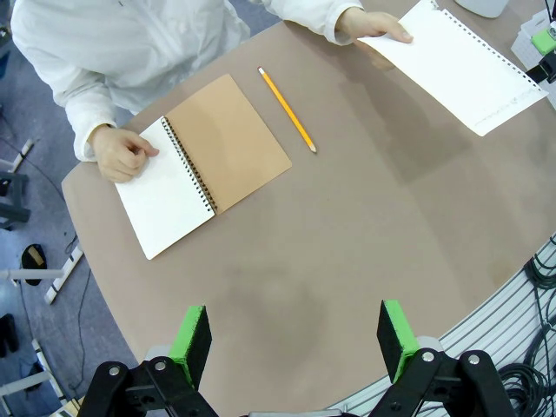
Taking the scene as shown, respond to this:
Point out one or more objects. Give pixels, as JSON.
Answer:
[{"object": "paper", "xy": [460, 70]}]

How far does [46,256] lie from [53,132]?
77.6 centimetres

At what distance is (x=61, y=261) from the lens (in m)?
1.502

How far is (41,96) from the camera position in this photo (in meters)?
1.664

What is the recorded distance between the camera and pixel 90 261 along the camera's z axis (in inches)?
20.14

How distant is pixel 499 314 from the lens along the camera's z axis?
1.703 feet

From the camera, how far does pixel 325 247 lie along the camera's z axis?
45.4 centimetres

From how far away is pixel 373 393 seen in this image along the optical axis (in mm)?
552

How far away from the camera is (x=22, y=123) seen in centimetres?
166.7

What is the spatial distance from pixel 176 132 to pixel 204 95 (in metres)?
0.080

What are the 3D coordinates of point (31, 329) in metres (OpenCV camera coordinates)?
(-1.627, 0.772, 1.521)

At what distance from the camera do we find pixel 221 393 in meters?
0.450

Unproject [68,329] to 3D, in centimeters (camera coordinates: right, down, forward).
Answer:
(-123.0, 68.5, 147.2)

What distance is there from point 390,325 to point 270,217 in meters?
0.357

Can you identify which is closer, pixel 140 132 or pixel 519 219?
pixel 519 219

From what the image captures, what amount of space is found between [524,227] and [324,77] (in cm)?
42.0

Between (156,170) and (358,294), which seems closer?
(358,294)

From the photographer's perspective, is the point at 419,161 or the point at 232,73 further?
the point at 232,73
